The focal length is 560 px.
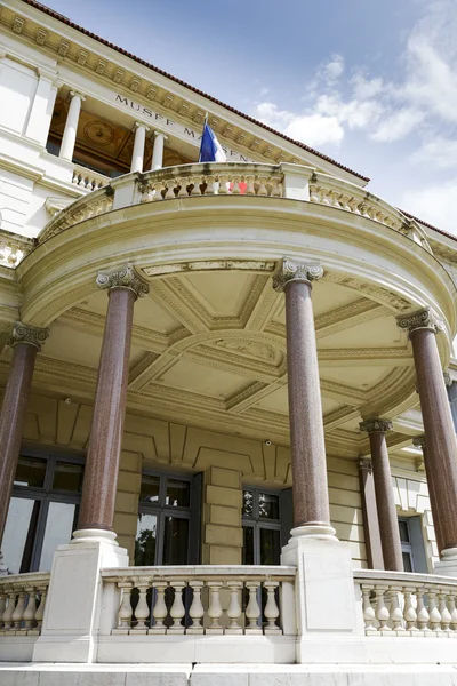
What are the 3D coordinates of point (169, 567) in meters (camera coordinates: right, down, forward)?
(-0.74, 2.84, 7.09)

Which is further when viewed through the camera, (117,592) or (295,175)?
(295,175)

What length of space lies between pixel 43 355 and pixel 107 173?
8.70 metres

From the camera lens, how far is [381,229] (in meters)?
10.5

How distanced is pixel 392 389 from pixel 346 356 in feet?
6.79

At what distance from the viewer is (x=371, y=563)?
17.0m

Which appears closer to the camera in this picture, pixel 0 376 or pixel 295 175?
pixel 295 175

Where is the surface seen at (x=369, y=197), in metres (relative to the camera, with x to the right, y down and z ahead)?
(2.79, -2.88, 11.08)

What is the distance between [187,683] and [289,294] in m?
5.97

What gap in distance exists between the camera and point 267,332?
43.0ft

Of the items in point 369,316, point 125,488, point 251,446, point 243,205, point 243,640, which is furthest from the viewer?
point 251,446

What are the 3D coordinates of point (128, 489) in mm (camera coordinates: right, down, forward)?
(-2616, 3842, 14664)

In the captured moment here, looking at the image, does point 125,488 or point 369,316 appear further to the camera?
point 125,488

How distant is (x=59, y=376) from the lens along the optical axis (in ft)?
47.3

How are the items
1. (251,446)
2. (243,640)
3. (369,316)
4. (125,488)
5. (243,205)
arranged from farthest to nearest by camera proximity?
1. (251,446)
2. (125,488)
3. (369,316)
4. (243,205)
5. (243,640)

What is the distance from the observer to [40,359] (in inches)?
553

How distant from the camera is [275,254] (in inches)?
389

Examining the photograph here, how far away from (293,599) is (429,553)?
14.3m

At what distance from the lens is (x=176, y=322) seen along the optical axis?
1283cm

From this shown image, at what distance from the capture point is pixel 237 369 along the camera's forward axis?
574 inches

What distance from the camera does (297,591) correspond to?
7105mm

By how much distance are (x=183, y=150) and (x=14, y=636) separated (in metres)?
15.9

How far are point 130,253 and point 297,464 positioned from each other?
480cm
